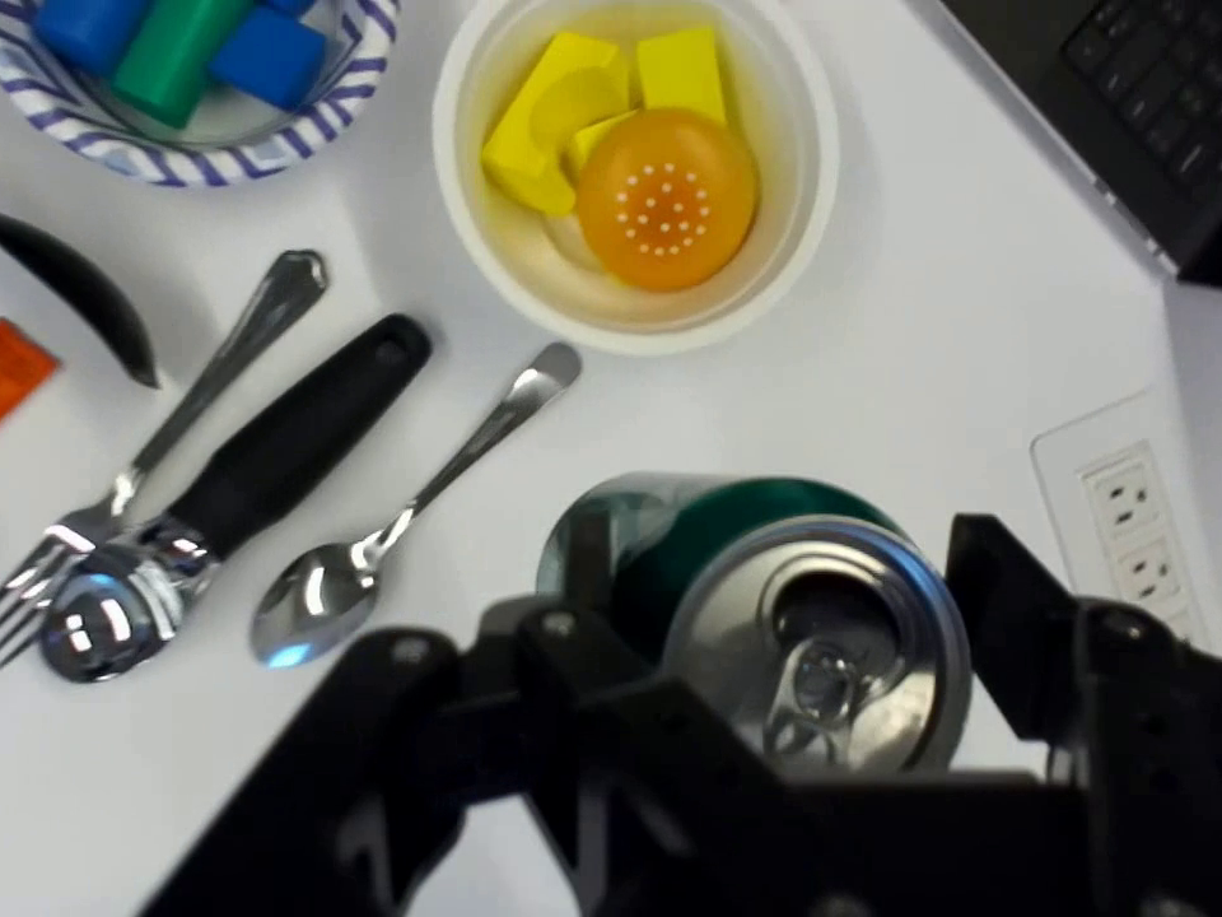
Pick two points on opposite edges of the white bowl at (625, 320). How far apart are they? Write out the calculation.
True span ≈ 14.7 cm
Edge pixels: (439, 177), (836, 177)
Apparent span = 836 - 439 = 397 px
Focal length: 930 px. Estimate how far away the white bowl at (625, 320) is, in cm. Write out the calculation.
Distance = focal length * true span / apparent span = 930 * 14.7 / 397 = 34.4 cm
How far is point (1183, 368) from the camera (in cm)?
47.1
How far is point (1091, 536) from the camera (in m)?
0.46
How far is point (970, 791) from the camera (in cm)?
9.5
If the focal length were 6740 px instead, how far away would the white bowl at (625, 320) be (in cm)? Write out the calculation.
Distance = focal length * true span / apparent span = 6740 * 14.7 / 397 = 249.6 cm
